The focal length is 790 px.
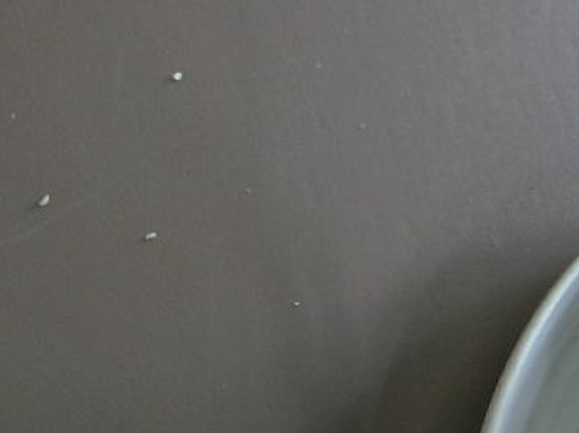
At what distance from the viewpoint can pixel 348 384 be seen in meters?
0.186

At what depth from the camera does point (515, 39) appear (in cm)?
20.2

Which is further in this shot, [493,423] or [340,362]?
[340,362]

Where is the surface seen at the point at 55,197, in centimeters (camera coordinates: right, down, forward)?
(-5.2, -0.4, 18.0)

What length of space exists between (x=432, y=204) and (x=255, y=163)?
0.045 metres

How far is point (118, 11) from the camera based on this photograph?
18.7 cm

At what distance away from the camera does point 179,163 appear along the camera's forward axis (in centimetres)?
18.5

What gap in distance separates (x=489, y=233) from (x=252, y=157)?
2.44 inches

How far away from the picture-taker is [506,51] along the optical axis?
201mm

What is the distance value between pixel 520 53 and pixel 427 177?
0.043 meters

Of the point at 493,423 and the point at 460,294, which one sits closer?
the point at 493,423

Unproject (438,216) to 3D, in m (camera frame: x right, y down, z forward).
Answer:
(0.037, 0.000, 0.193)

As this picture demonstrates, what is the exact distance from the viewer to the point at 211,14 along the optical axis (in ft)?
0.624

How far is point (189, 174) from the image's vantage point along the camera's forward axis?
0.185 metres

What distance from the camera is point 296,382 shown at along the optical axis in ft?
0.603

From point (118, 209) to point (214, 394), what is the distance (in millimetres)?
47

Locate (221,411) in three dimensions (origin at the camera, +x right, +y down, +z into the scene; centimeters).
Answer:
(-1.5, 4.4, 18.1)

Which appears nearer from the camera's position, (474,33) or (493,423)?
(493,423)

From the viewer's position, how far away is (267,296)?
185 millimetres
